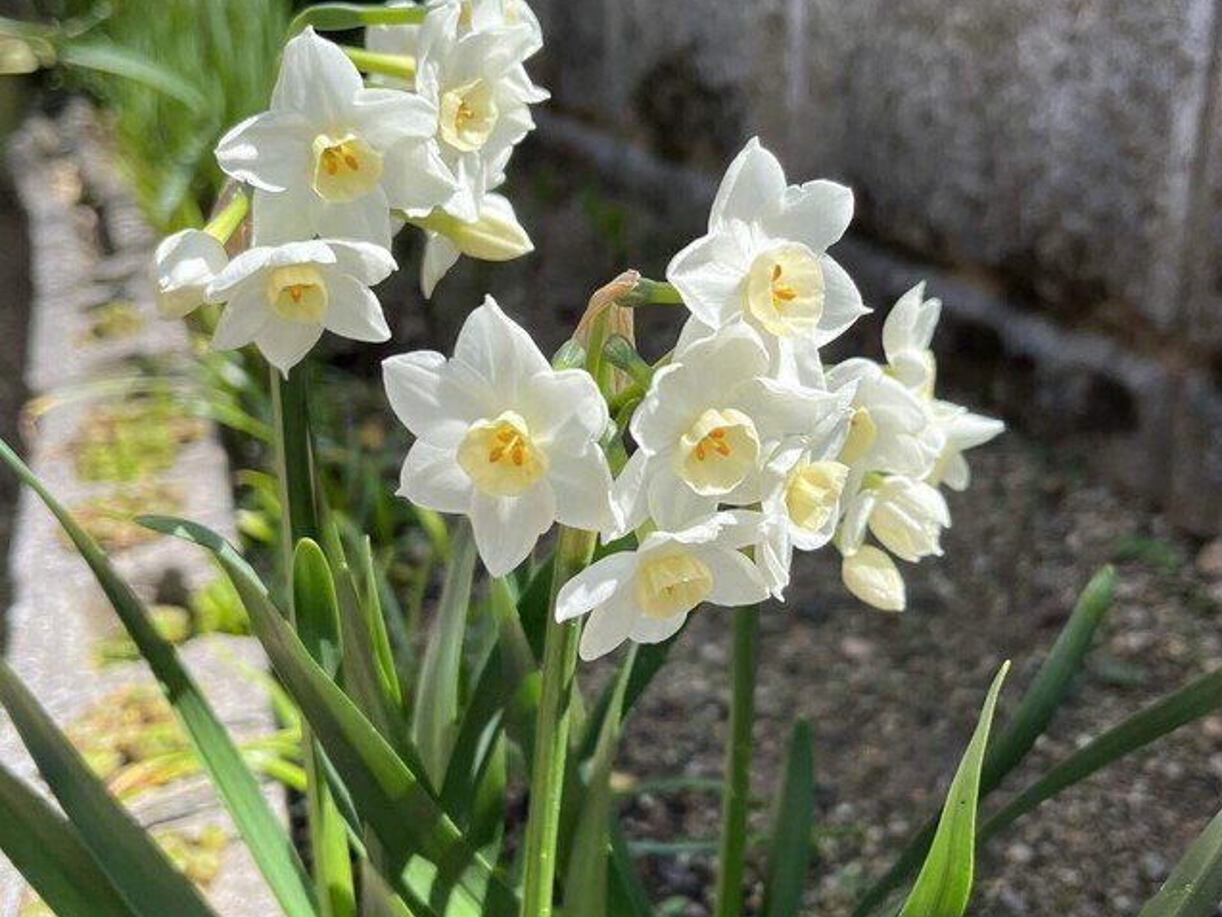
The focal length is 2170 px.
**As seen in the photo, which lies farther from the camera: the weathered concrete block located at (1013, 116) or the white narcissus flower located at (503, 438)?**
weathered concrete block

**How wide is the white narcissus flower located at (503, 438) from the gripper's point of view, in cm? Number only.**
4.4

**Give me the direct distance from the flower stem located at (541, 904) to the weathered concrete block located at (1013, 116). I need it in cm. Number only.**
67.8

